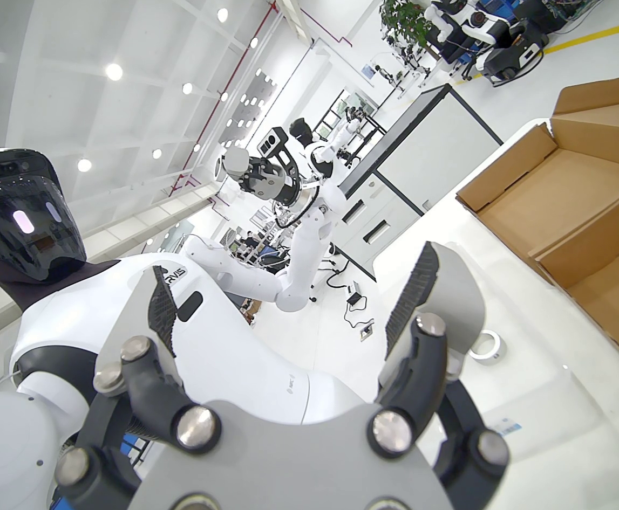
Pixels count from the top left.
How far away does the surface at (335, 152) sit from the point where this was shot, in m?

1.869 m

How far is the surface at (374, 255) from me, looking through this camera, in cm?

116.2 cm

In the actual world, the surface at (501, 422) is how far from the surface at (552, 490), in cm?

8.3 cm

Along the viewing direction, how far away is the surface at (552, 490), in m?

0.228 m

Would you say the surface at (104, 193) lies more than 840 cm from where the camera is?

no

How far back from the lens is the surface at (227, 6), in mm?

3924 mm

